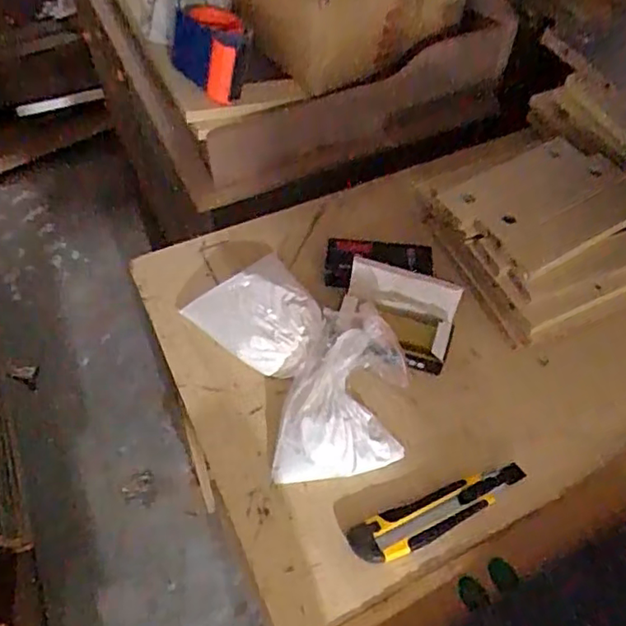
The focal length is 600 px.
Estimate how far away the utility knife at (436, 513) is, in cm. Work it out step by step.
Edge pixels: (351, 550), (526, 476)
Real size across the view ≈ 17.4 cm
Size in the image = sqrt((526 - 351)^2 + (550 - 476)^2) = 190 px
Distance = focal length * real size / size in the image = 600 * 17.4 / 190 = 54.9 cm
